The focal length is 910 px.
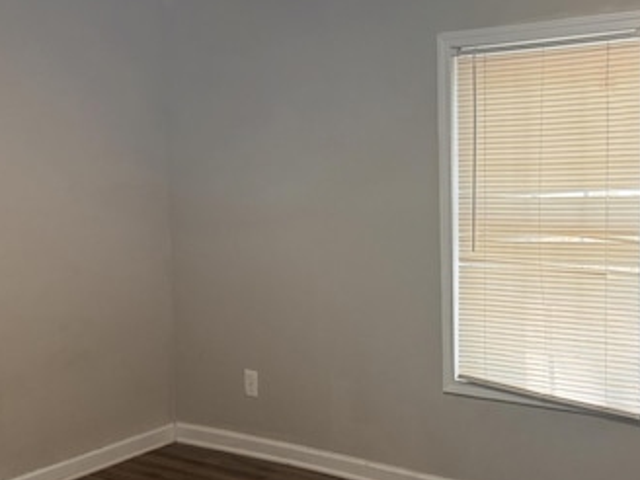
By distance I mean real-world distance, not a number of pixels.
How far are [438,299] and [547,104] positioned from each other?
36.2 inches

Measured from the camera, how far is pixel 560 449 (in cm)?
341

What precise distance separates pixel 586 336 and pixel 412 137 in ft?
3.55

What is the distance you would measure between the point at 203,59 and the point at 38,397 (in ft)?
5.71

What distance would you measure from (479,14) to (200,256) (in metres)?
1.89

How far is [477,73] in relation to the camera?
3537mm

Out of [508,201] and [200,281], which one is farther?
[200,281]

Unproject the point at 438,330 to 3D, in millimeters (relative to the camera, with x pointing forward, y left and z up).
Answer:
(3731, -489, -375)

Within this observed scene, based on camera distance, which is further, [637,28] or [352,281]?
[352,281]

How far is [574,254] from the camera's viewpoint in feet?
10.9

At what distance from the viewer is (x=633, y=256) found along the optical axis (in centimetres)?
318

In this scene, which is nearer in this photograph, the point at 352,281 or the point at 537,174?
the point at 537,174

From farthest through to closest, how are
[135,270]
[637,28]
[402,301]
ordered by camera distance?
[135,270] → [402,301] → [637,28]

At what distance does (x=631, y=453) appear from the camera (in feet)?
10.6

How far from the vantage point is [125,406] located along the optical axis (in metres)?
4.54

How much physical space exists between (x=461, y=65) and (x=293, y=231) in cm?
113

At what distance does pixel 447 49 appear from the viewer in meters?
3.60

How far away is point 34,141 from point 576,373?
252cm

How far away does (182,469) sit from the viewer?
4311mm

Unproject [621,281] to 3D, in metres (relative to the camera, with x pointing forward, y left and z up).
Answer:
(3.22, -1.10, -0.15)

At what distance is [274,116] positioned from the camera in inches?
166

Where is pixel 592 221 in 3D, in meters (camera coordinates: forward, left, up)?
(3.28, -1.01, 0.07)

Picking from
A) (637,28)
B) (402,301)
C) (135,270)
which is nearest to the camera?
(637,28)
